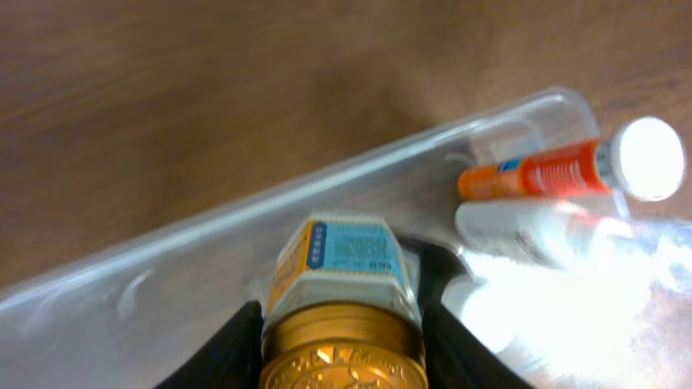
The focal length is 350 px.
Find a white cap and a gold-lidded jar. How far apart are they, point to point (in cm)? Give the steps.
White cap: at (647, 149), depth ~ 15.2 cm
Gold-lidded jar: at (342, 345), depth ~ 7.0 cm
Difference in the image plane ~ 14.2 cm
Depth difference = 15.2 - 7.0 = 8.2 cm
Straight-line distance = sqrt(difference in the image plane**2 + depth difference**2) = sqrt(14.2**2 + 8.2**2) = 16.4 cm
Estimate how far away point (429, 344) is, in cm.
8.3
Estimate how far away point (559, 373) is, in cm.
29.8
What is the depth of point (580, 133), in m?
0.312
